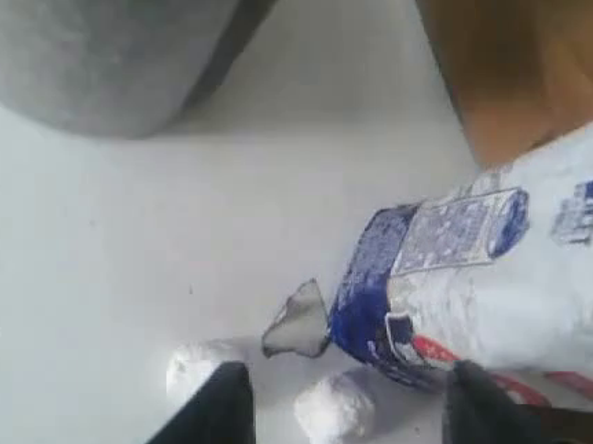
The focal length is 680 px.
So how far away from us is the point at (x=368, y=165) in this picture? Roughly is fine.

21 cm

am i right that the point at (x=46, y=248) is further from camera than the small white-blue carton near (x=563, y=304)
Answer yes or no.

yes

Find the distance between the point at (x=46, y=248) and the small white-blue carton near (x=563, y=304). Roughly is fine.

12 cm

Depth reading at the point at (x=406, y=187)? Roughly is fine.

21 cm

